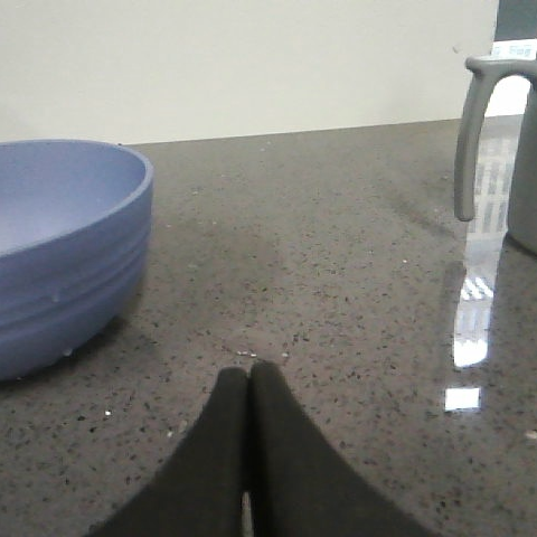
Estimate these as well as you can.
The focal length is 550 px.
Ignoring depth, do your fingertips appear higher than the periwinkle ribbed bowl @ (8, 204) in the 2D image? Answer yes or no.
no

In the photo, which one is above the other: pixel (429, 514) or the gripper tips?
the gripper tips

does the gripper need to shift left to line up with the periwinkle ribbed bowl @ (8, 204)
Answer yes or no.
yes

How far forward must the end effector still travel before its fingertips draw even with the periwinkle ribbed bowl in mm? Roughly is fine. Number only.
208

